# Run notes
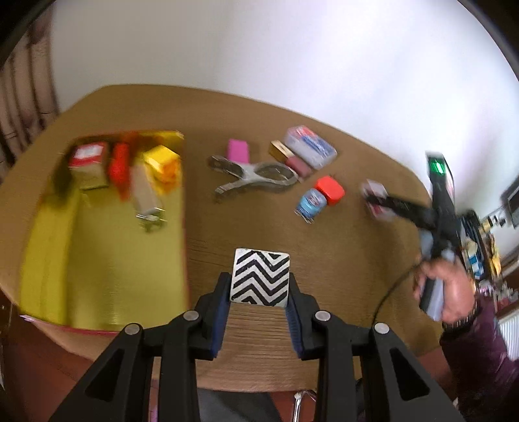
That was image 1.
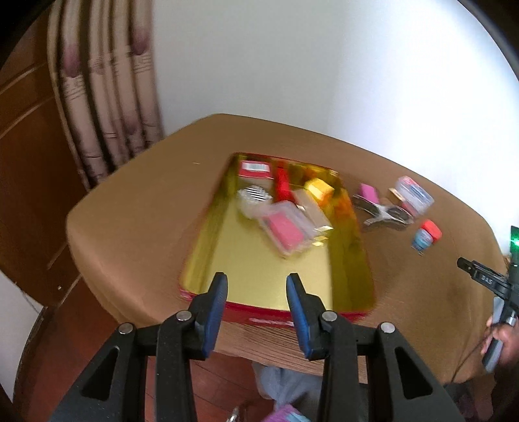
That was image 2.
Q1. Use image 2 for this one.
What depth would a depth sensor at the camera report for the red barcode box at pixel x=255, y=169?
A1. Its depth is about 282 mm.

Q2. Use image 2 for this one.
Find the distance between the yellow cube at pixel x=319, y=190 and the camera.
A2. I'd say 294 mm.

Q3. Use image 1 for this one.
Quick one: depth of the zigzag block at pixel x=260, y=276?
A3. 103 mm from the camera.

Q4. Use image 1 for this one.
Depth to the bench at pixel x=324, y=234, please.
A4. About 276 mm.

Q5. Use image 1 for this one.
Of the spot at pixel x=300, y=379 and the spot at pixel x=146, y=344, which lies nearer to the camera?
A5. Closer: the spot at pixel x=146, y=344

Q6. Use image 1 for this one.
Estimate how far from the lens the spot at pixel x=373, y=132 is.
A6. 478 mm or so.

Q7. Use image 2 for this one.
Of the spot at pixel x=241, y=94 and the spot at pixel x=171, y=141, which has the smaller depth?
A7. That would be the spot at pixel x=171, y=141.

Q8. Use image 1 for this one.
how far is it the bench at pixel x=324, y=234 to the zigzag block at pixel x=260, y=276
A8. Around 198 mm, point to point.

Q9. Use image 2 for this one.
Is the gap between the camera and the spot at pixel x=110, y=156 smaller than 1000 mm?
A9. Yes.

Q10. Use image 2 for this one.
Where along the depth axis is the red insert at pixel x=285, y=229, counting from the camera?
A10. 250 mm or so.

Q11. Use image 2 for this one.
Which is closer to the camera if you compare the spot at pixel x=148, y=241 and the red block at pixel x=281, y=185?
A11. Pretty sure it's the spot at pixel x=148, y=241.

